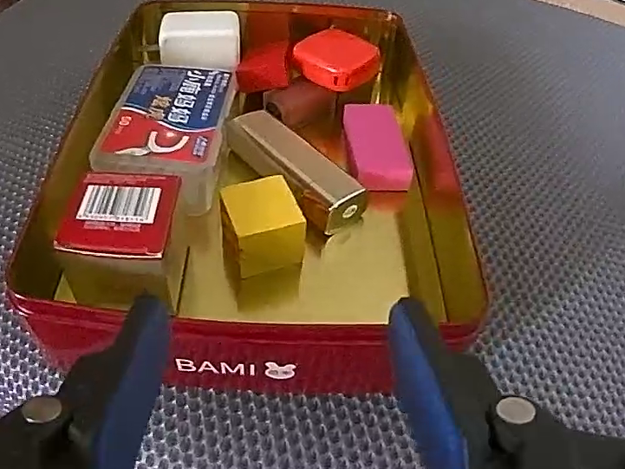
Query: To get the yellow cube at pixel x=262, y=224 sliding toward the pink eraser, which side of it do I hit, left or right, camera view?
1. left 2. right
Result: 1
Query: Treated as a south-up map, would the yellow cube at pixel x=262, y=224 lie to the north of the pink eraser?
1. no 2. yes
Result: 2
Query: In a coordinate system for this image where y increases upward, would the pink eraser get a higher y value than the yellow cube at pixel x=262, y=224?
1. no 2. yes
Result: 2
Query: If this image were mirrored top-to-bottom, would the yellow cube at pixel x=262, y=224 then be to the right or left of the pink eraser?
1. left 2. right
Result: 1
